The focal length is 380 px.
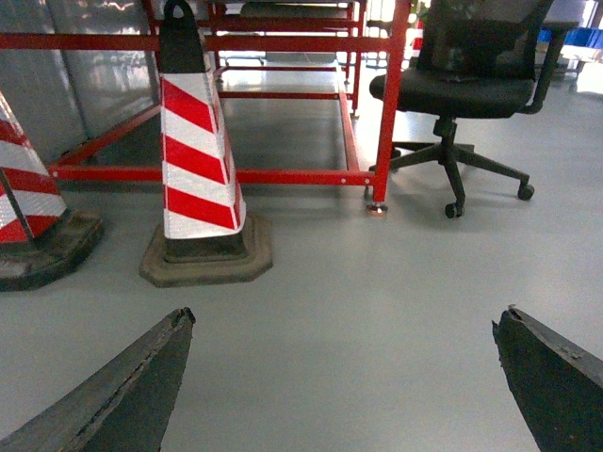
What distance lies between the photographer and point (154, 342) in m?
0.086

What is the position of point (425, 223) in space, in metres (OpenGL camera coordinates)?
(0.406, 0.038, -1.308)

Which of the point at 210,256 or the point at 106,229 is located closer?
the point at 210,256

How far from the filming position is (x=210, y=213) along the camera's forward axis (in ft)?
3.313

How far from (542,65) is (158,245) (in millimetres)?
1435

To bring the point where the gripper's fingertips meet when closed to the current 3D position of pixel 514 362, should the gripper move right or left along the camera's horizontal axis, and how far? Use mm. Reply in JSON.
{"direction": "right", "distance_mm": 40}

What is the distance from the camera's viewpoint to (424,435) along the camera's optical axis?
0.674 metres

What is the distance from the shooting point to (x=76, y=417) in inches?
2.62

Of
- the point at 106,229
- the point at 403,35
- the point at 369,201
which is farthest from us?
the point at 369,201

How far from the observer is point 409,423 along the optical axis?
69.3 centimetres

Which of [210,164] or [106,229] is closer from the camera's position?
[210,164]

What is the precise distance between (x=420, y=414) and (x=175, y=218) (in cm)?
74.0

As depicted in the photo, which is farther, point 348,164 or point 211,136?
point 348,164

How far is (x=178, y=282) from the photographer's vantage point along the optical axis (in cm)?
100.7

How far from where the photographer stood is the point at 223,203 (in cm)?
100.7

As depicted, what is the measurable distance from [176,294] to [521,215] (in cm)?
119.9

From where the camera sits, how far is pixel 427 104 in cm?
119.9

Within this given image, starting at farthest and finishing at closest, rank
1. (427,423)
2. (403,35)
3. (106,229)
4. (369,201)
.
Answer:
(369,201) > (106,229) > (403,35) > (427,423)

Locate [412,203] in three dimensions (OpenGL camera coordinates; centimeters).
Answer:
(39.6, 11.7, -143.9)

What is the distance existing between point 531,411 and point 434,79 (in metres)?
1.411

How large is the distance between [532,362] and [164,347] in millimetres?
83

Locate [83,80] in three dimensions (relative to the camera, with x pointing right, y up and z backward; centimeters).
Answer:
(-104.0, 71.6, -174.3)

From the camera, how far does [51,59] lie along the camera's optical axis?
1.548 meters

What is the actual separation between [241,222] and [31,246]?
0.561 metres

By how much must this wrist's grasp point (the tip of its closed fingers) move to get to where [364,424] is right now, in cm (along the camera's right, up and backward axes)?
(9.4, -32.7, -59.3)

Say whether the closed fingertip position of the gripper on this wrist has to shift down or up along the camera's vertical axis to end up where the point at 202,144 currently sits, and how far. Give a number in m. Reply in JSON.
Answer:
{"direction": "up", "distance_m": 0.247}

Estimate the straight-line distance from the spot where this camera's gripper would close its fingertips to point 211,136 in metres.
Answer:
0.909
